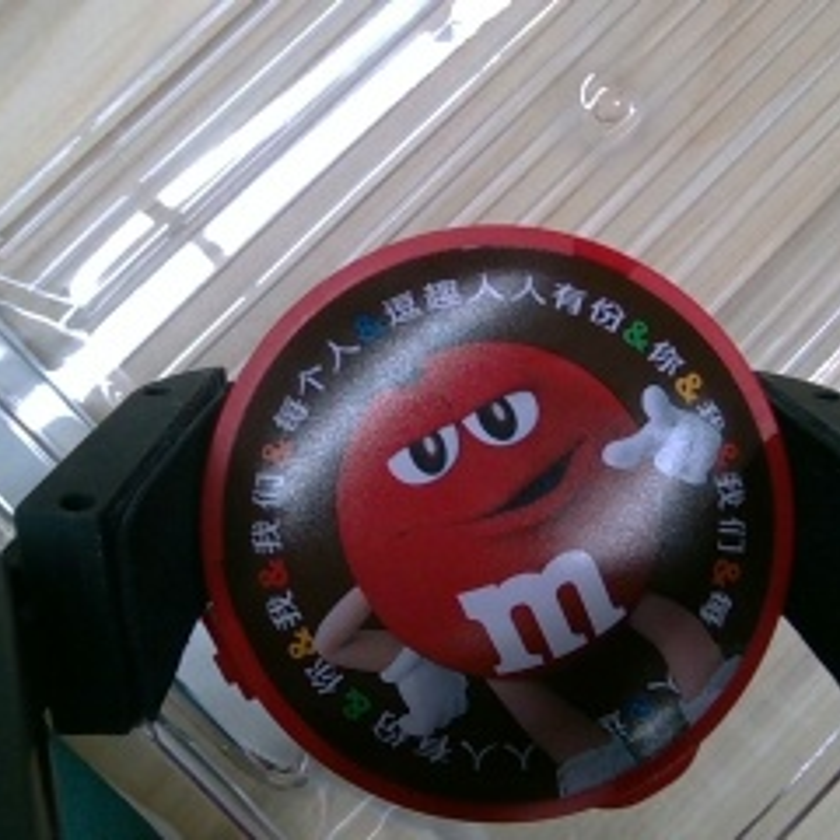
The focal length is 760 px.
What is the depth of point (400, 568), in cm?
8.4
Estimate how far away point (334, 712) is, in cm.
8.3
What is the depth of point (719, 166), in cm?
16.9
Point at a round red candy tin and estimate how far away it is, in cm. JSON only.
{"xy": [498, 491], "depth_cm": 8.4}
